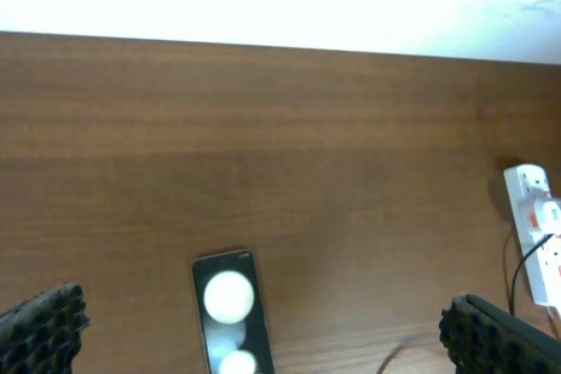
How far are the gripper fingertips from the phone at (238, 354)? (Unit: m) Digits only. 0.367
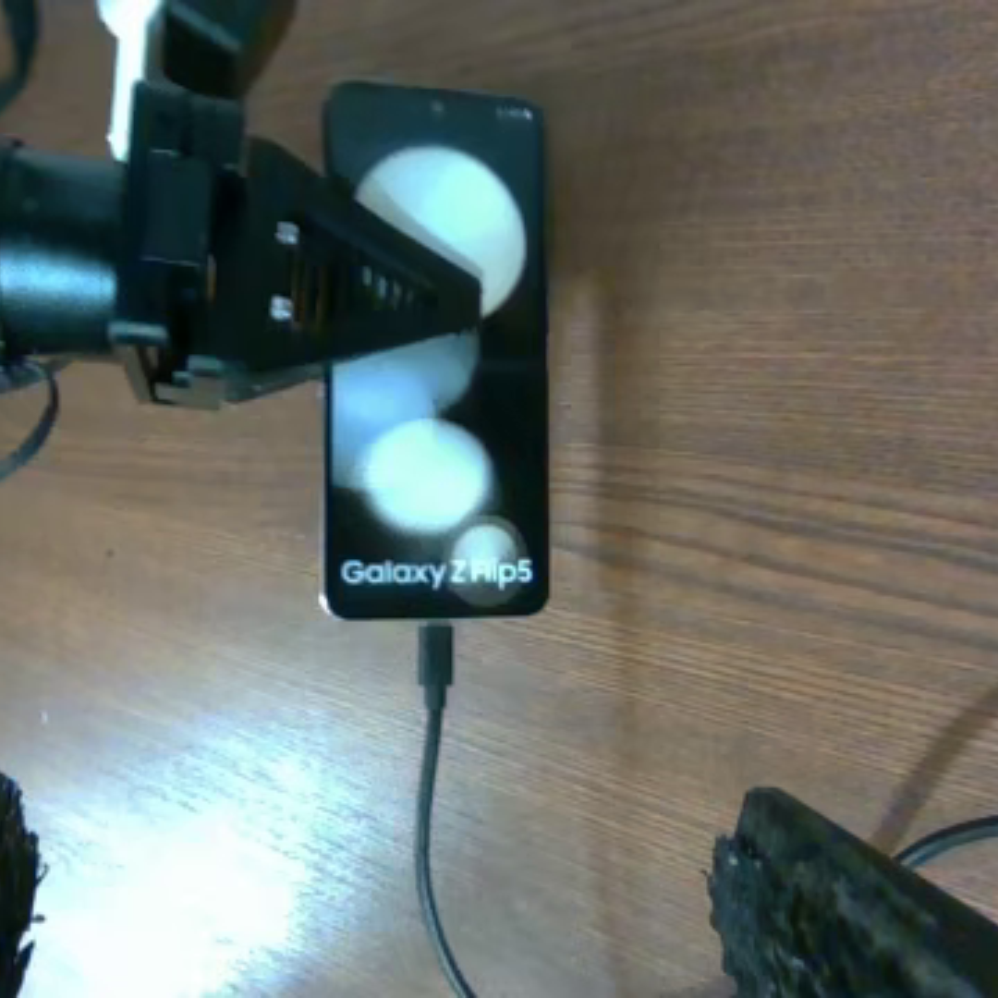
How far are the gripper fingertips from the phone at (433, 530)? (Unit: m) Digits only. 0.177
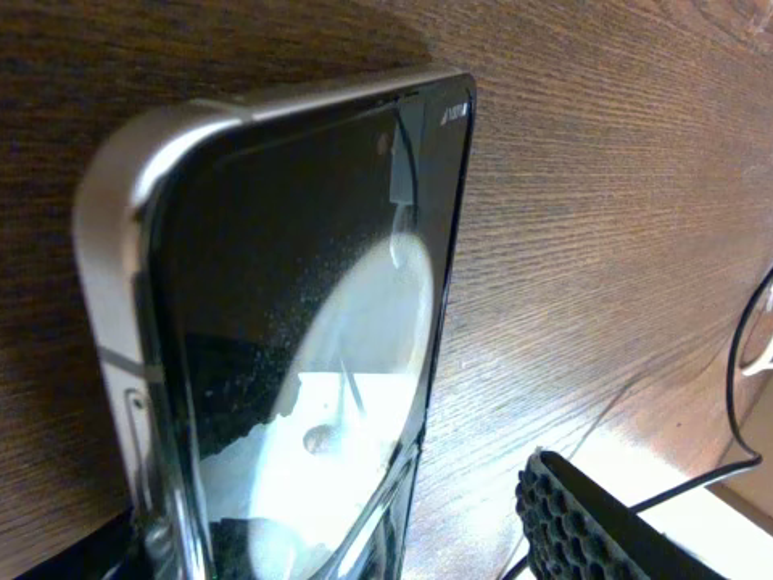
How far are the gripper fingertips from the phone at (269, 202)? (Unit: m) Digits only. 0.057
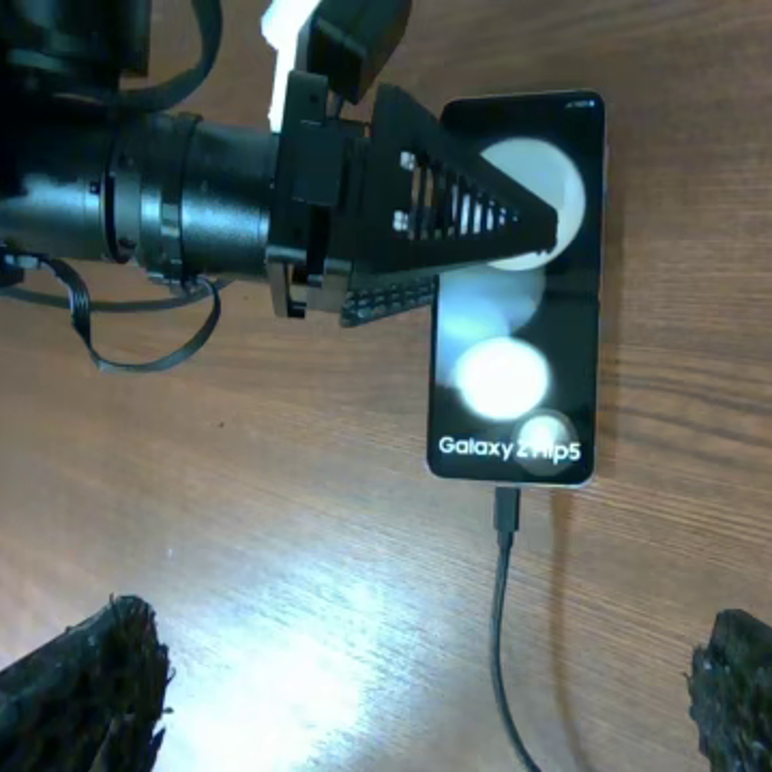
How far are the gripper fingertips from the phone? (Unit: m) Digits only. 0.221
